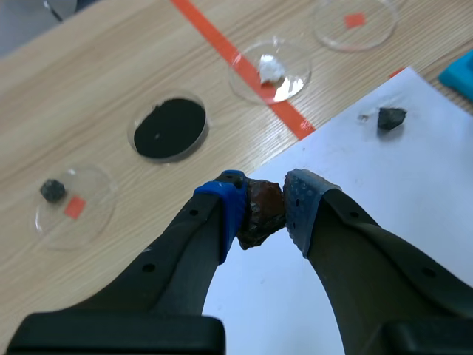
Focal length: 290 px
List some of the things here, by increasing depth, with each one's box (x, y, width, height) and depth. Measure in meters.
1. blue plastic object: [284, 169, 57, 89], 0.121 m
2. blue plastic object: [194, 170, 54, 95], 0.125 m
3. white paper sheet: [204, 68, 269, 287], 0.250 m
4. dark gray rock: [378, 108, 29, 23], 0.258 m
5. dark gray rock: [40, 179, 26, 24], 0.291 m
6. clear petri dish: [34, 166, 82, 84], 0.297 m
7. white rock: [259, 55, 27, 29], 0.307 m
8. petri dish with black powder: [128, 92, 80, 71], 0.314 m
9. clear petri dish: [229, 38, 82, 66], 0.327 m
10. clear petri dish: [313, 0, 85, 52], 0.332 m

